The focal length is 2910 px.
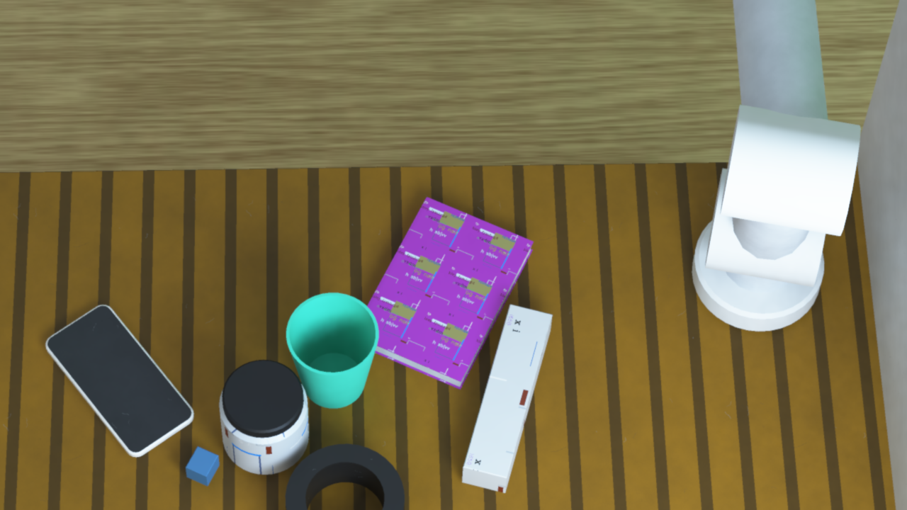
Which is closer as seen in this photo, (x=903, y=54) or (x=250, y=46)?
(x=903, y=54)

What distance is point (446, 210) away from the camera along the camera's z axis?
2.98m

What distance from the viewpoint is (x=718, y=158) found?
3867mm

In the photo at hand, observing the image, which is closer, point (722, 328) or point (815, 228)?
point (815, 228)

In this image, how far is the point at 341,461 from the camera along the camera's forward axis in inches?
110.83

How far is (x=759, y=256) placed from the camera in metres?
2.84

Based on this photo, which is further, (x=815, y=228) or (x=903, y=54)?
(x=903, y=54)

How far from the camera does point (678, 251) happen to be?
2.99 meters

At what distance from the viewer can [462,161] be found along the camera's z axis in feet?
12.65

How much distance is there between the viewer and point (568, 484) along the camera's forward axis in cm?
286.2

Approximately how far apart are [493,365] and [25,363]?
469mm

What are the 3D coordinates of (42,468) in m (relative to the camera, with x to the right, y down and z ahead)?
(-0.403, 0.210, 2.856)

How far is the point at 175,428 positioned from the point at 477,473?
0.994ft

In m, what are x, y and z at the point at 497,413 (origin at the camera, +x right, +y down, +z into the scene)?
(0.043, 0.155, 2.855)

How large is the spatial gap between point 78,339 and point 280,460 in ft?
0.83

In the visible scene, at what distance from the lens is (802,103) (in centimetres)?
260.6

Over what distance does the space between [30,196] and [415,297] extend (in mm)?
417
